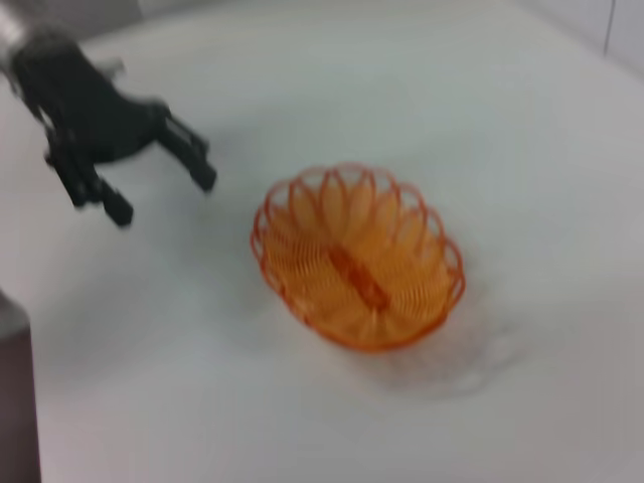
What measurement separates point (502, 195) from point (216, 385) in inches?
10.72

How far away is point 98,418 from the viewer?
0.424 meters

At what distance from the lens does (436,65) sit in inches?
25.30

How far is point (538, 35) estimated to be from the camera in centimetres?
64.6

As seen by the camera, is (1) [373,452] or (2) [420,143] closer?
(1) [373,452]

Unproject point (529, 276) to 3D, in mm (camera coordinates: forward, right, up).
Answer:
(450, 147, -24)

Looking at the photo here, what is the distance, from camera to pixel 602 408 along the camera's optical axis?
1.237 feet

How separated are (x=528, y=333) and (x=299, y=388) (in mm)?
161

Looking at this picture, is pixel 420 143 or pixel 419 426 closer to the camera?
pixel 419 426

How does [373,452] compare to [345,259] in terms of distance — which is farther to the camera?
[345,259]

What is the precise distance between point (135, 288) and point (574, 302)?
1.108ft

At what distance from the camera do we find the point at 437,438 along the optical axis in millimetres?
375

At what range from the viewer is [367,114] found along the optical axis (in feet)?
1.993

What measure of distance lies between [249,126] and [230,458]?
35.1 centimetres

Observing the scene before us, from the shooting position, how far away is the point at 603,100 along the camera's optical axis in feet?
1.840

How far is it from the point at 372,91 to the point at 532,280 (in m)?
0.281

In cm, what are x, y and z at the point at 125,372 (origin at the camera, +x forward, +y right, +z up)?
(44.5, -14.8, -9.4)

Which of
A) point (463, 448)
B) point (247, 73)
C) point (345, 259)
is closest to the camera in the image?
point (463, 448)

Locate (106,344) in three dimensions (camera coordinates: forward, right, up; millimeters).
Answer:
(466, -169, -77)

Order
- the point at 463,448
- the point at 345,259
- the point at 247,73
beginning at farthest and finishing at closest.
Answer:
the point at 247,73 → the point at 345,259 → the point at 463,448

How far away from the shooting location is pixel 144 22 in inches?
32.39

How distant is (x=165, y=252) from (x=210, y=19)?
0.405 meters

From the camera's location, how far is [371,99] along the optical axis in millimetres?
622
